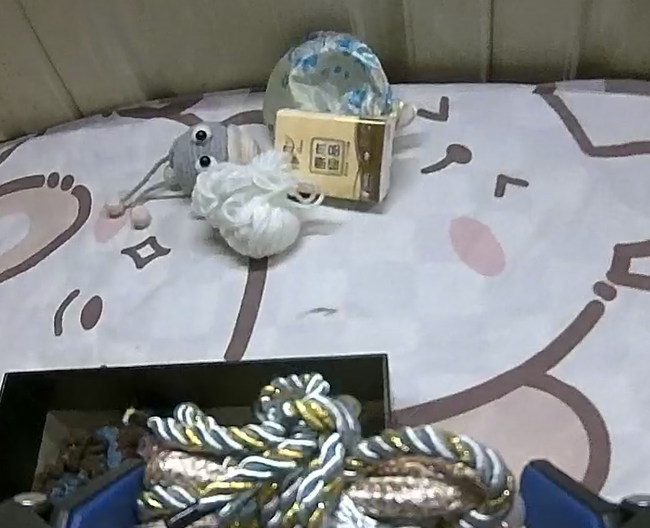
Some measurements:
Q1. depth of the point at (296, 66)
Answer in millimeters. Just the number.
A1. 401

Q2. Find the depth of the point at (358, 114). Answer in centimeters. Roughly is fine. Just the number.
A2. 40

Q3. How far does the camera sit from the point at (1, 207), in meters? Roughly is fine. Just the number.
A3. 0.46

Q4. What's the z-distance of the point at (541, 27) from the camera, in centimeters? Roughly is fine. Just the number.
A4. 40

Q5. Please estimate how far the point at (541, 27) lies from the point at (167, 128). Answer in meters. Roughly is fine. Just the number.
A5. 0.29

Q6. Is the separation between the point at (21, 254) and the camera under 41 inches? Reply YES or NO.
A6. YES

